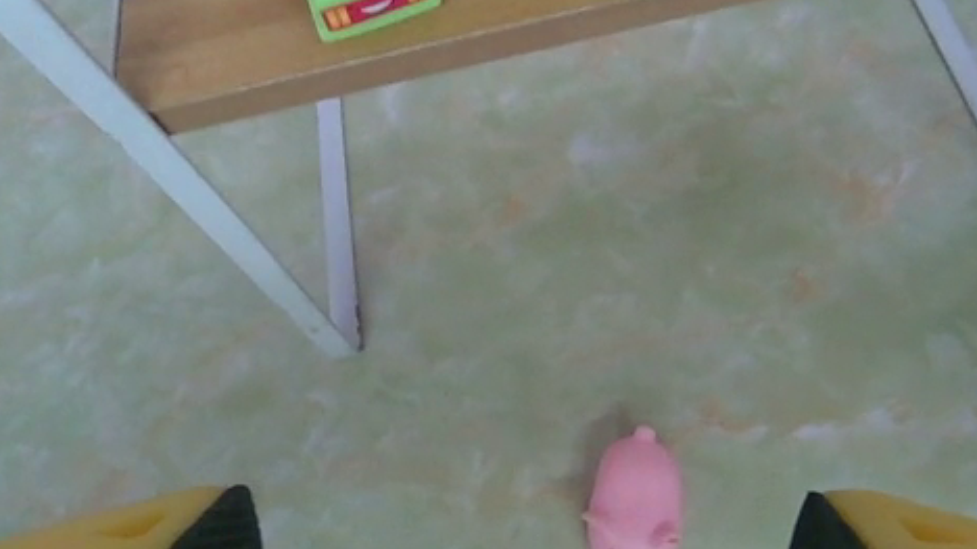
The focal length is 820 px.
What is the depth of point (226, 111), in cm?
20.0
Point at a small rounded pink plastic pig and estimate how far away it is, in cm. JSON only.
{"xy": [633, 516], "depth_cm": 26.8}
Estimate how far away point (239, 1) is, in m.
0.209
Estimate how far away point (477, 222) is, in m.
0.355
